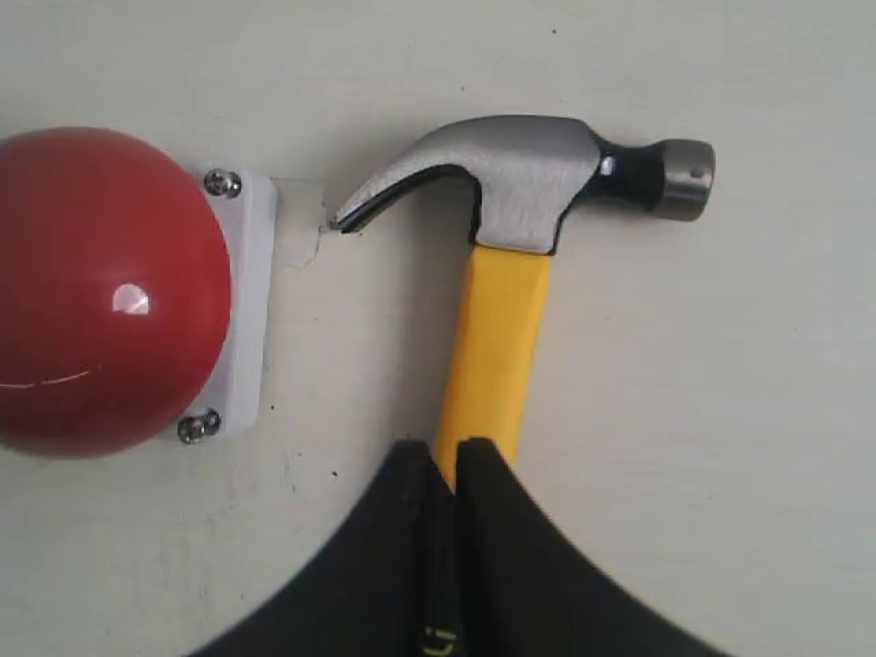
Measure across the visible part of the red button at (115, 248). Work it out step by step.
Actual span ≈ 8.8 cm
Edge pixels: (115, 133), (115, 449)
Span in the image = 449 - 133 = 316 px
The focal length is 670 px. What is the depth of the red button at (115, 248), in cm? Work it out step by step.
Depth = focal length * actual span / span in the image = 670 * 8.8 / 316 = 18.7 cm
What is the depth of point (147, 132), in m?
0.240
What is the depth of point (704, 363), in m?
0.216
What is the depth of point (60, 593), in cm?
24.3
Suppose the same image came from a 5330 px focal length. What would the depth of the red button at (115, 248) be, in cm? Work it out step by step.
Depth = focal length * actual span / span in the image = 5330 * 8.8 / 316 = 148.4 cm
